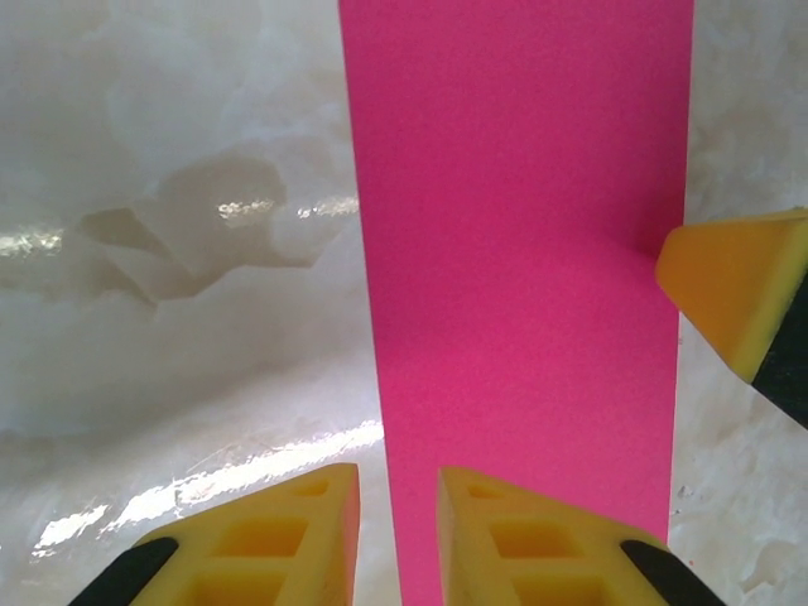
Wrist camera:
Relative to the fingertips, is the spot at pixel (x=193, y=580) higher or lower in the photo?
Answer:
Lower.
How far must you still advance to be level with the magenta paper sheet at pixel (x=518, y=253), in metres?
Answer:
0.066 metres.
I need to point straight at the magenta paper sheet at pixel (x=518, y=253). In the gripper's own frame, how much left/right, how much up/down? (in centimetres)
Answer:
Right: 3.4 centimetres, up: 2.3 centimetres.
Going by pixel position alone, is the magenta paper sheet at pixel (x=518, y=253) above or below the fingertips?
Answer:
Above.
